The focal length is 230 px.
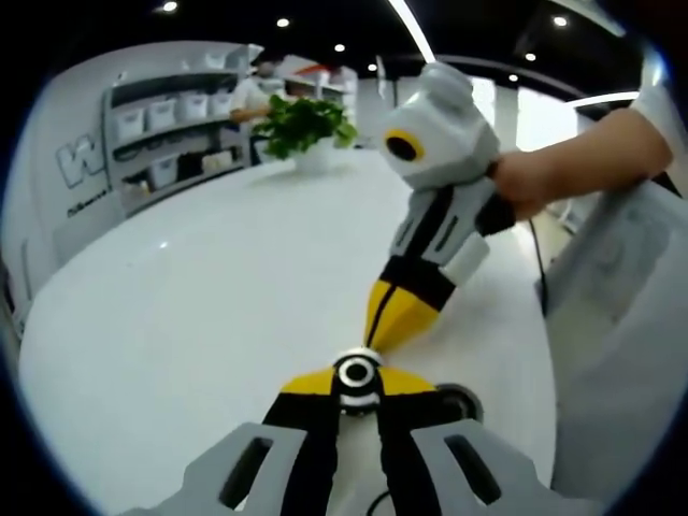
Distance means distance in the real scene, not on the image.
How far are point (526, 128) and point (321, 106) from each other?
498.7 centimetres

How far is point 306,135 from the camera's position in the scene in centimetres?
63.1

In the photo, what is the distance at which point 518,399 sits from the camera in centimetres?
10.6

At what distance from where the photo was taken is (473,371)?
13.4cm

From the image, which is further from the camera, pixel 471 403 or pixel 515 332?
pixel 515 332

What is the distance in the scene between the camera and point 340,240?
307mm

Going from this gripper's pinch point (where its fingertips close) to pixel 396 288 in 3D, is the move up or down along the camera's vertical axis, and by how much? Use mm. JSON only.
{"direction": "up", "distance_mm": 44}

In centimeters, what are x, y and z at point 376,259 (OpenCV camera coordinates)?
(2.9, -0.6, 26.3)

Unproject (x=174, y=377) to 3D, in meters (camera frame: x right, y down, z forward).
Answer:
(-0.139, 0.089, 0.124)

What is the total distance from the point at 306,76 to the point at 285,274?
3.771 metres

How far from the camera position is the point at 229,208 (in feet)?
1.569

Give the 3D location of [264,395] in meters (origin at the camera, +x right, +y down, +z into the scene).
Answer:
(-0.057, 0.086, 0.125)

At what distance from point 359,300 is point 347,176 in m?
0.573

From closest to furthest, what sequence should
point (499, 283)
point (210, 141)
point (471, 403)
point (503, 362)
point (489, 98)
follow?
point (471, 403) → point (503, 362) → point (499, 283) → point (210, 141) → point (489, 98)

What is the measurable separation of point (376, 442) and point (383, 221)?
1.014 feet

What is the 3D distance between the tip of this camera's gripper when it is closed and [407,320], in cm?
4.3

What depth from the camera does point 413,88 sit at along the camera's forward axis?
12.287ft

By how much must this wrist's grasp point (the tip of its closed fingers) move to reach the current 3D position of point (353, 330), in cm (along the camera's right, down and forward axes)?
(-0.2, -0.7, 5.9)

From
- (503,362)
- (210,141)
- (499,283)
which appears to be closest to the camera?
(503,362)

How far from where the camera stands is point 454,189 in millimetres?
138

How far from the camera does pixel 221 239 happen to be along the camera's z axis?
1.079 feet

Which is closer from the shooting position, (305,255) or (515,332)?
(515,332)

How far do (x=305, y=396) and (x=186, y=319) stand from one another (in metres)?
0.178

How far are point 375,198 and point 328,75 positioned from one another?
3707mm

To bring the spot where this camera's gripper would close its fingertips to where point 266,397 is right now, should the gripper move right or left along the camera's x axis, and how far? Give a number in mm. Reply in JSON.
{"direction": "left", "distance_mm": 59}

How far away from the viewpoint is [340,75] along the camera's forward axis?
10.020ft

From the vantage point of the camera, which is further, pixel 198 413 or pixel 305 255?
pixel 305 255
